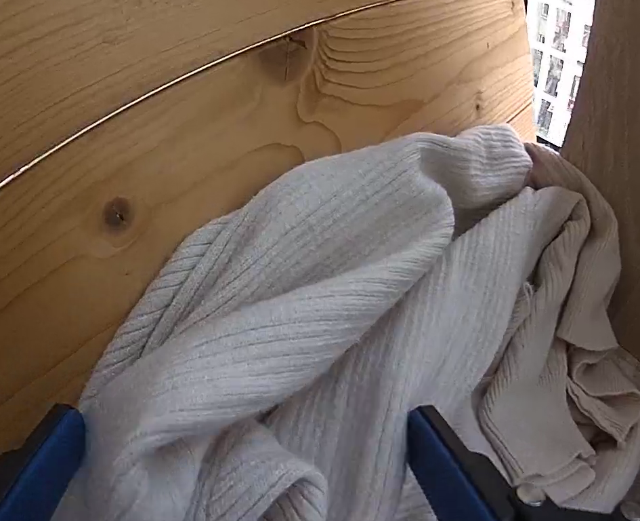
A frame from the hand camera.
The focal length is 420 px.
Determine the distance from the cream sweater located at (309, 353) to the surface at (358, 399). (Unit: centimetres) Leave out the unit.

2.4

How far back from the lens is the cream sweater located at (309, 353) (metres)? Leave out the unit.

0.099

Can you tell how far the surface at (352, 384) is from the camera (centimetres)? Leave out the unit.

11.3

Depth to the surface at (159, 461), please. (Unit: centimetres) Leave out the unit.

8.2

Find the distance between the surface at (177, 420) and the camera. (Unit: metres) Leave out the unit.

0.081

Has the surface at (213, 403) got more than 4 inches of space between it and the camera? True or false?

False.

